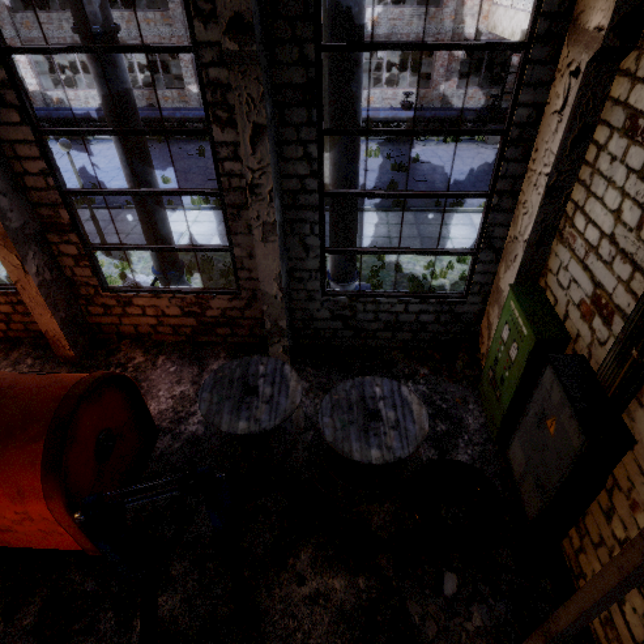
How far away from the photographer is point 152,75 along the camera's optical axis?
32.4m

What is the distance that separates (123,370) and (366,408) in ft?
17.8

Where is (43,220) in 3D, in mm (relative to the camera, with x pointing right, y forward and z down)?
(-5043, 7741, -1828)

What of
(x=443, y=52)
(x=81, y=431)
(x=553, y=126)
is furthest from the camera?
(x=443, y=52)

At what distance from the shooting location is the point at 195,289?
8.59m

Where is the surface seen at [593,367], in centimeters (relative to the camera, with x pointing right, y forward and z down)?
(348, 529, 60)

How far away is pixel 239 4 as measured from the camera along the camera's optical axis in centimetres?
480

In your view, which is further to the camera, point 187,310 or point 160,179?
point 160,179

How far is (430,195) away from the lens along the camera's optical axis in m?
7.04

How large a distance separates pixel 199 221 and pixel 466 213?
9786 mm

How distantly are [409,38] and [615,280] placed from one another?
22011mm

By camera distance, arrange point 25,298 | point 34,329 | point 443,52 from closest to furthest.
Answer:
1. point 25,298
2. point 34,329
3. point 443,52

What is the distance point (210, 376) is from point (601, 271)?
222 inches

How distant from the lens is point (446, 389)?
8.20m

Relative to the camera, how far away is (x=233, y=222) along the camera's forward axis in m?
7.54

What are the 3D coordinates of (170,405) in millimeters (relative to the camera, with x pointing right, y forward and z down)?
(-2897, 7974, 1619)

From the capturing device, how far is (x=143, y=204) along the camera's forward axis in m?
8.50

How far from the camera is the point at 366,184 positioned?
58.6ft

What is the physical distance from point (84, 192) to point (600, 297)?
26.7 ft

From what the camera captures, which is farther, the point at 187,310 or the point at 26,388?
the point at 187,310

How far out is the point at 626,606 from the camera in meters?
4.44

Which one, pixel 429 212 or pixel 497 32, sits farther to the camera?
pixel 497 32

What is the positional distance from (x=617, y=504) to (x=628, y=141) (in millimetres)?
4172
